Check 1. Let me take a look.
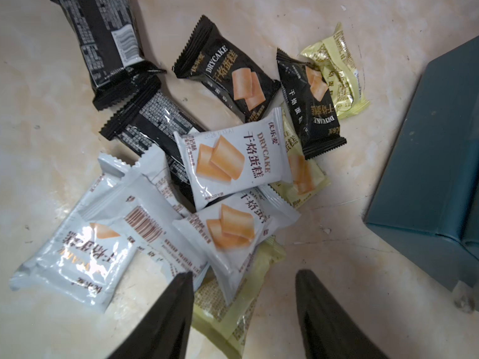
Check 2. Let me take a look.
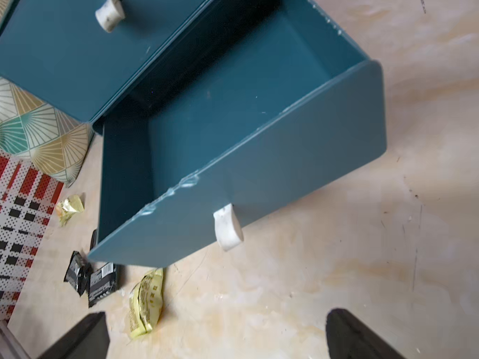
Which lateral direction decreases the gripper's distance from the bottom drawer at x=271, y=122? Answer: right
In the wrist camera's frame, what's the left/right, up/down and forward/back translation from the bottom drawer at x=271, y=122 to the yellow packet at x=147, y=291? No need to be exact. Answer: left 104 mm / down 136 mm / forward 187 mm
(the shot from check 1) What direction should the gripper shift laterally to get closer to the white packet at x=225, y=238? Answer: left
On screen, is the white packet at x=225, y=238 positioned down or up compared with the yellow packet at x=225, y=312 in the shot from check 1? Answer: up
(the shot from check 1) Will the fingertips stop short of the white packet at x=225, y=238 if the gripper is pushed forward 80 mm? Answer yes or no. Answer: no
